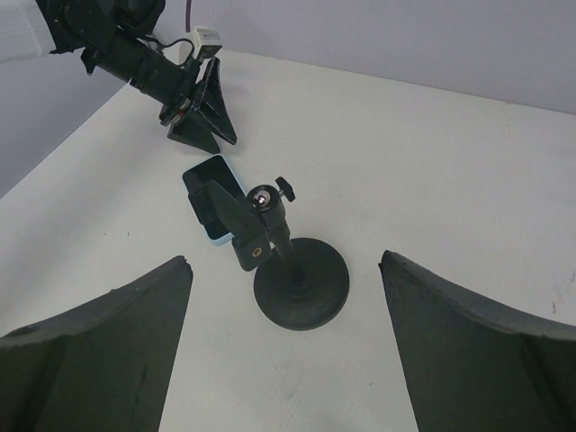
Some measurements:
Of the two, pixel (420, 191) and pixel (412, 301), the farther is pixel (420, 191).
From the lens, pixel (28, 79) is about 65.2 cm away.
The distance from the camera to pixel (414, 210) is 44.3 cm.
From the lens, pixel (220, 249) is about 46.7 cm away.
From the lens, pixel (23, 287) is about 49.6 cm away.
